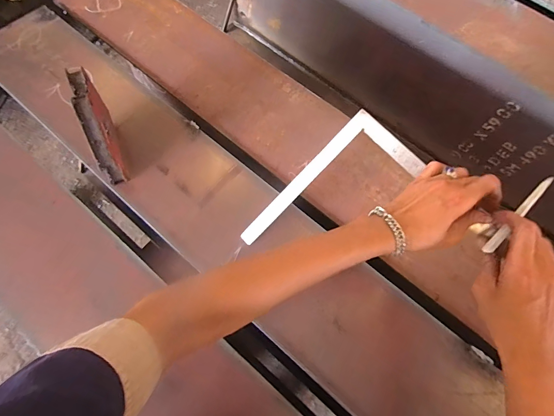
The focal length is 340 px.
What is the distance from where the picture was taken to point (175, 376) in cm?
46.6

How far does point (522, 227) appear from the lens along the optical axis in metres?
0.372

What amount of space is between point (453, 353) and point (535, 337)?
0.192m

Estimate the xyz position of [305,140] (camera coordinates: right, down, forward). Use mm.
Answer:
(53, -127, 630)

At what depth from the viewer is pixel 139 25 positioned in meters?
0.697

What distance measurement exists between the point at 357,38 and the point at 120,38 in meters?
0.768

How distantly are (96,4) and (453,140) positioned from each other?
1.057 meters

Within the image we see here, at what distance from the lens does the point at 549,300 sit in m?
0.358

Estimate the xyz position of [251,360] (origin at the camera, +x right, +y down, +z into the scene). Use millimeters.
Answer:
(-97, 549, 1292)

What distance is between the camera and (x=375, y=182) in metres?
0.613

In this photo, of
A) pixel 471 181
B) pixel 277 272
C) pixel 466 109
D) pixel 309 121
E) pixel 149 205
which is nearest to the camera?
pixel 277 272

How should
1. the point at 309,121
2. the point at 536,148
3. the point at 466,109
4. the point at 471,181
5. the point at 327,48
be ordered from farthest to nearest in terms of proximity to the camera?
the point at 327,48, the point at 466,109, the point at 536,148, the point at 309,121, the point at 471,181

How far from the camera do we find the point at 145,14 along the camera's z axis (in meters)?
0.705

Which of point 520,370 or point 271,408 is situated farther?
point 271,408

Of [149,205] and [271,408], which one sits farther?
[149,205]

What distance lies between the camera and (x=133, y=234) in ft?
4.970

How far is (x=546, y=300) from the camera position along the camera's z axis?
14.05 inches

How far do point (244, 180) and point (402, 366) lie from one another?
14.68 inches

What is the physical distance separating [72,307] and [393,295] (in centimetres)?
51.5

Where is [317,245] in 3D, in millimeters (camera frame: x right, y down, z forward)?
(40, 36, 352)

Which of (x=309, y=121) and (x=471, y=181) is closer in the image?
(x=471, y=181)

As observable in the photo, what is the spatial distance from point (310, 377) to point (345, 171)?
33.1 cm

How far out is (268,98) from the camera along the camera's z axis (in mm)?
647
